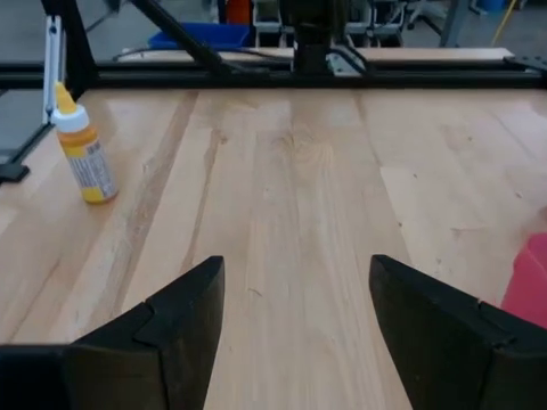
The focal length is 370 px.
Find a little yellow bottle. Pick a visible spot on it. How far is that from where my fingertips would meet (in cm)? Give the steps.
Where the fingertips would meet: at (296, 270), depth: about 10.9 cm
Little yellow bottle: at (80, 144), depth: about 33.2 cm
Forward = object depth - fingertip depth = 33.2 - 10.9 = 22.3 cm
Right of the fingertips: about -17.4 cm
Down from the fingertips: about -7.6 cm
Total distance = sqrt(forward^2 + right^2 + down^2) = sqrt(22.3^2 + (-17.4)^2 + (-7.6)^2) = 29.3 cm
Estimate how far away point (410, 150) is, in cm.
44.0
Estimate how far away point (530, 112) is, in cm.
50.7
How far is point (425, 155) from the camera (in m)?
0.434
